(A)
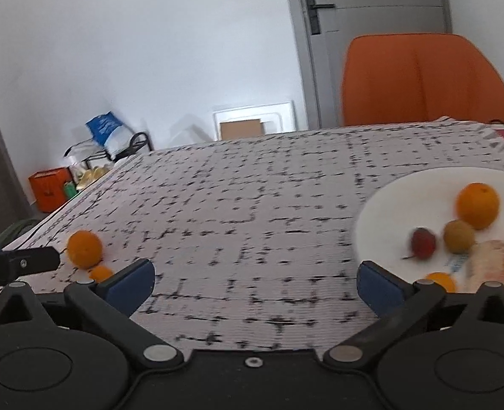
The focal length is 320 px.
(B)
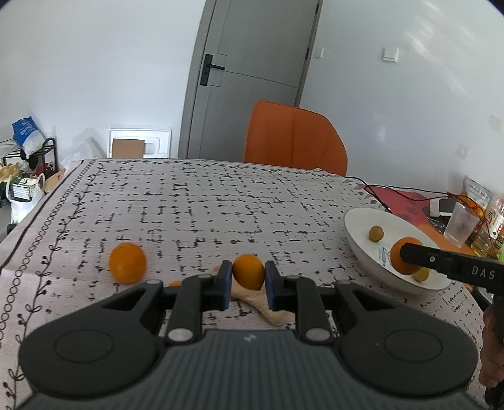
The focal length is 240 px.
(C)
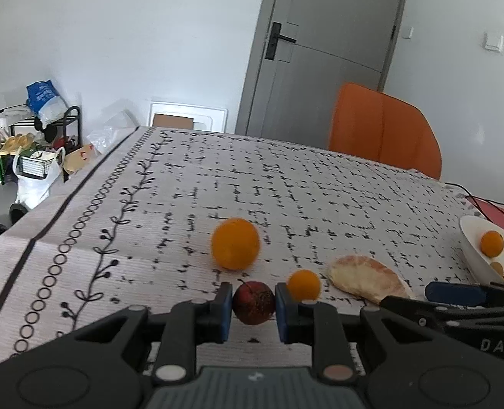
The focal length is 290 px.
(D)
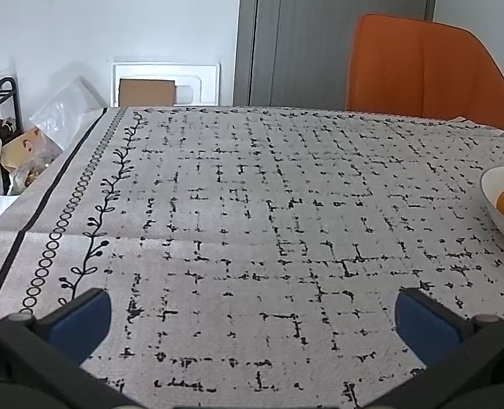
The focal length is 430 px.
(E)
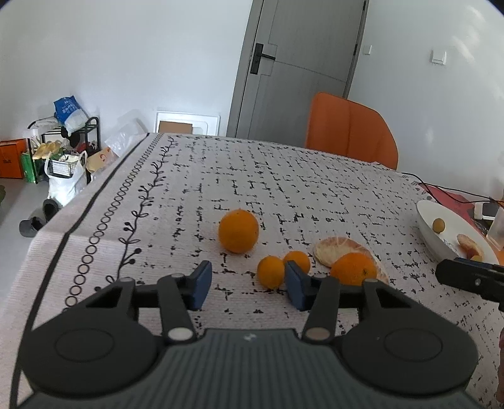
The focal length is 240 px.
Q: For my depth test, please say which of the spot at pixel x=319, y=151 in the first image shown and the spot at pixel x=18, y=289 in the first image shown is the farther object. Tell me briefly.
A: The spot at pixel x=319, y=151 in the first image shown.
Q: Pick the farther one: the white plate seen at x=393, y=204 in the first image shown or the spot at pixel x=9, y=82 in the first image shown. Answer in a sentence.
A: The spot at pixel x=9, y=82 in the first image shown is further.
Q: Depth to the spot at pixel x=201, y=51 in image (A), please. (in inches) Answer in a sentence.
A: That's 64.1 inches.
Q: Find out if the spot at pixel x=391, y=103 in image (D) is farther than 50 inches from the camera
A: no
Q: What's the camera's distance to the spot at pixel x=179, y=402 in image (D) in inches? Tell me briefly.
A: About 8.5 inches.
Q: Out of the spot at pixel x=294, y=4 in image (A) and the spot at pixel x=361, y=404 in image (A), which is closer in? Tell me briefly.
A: Going with the spot at pixel x=361, y=404 in image (A).
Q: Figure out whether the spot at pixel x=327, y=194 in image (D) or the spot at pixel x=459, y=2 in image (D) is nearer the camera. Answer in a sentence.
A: The spot at pixel x=327, y=194 in image (D) sits closer.
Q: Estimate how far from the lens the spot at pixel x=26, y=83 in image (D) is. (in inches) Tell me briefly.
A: Around 67.8 inches.
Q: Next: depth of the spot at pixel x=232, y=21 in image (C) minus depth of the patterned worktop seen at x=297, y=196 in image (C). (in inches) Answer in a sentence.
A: The gap is 41.3 inches.
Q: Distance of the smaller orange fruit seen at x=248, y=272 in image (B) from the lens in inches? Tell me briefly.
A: Approximately 5.2 inches.
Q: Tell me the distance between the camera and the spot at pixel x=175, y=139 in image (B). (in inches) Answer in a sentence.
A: Its depth is about 63.0 inches.
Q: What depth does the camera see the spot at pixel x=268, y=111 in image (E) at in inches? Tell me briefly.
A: 63.9 inches, roughly.
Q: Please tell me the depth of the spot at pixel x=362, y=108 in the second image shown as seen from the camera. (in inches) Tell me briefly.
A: Looks like 44.5 inches.
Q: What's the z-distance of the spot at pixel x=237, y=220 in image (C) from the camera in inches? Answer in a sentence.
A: The depth is 8.3 inches.
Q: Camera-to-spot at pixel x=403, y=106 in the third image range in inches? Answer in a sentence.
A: I'd estimate 33.4 inches.
